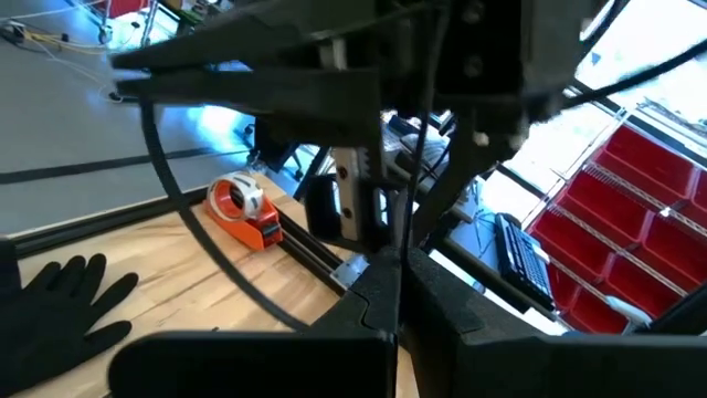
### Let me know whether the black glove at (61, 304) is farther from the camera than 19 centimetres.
Yep

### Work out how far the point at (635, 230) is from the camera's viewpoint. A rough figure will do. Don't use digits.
Two hundred ninety centimetres

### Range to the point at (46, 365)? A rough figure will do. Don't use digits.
Thirty-five centimetres

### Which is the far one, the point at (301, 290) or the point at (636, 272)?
The point at (636, 272)

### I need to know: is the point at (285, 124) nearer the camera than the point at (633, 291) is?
Yep

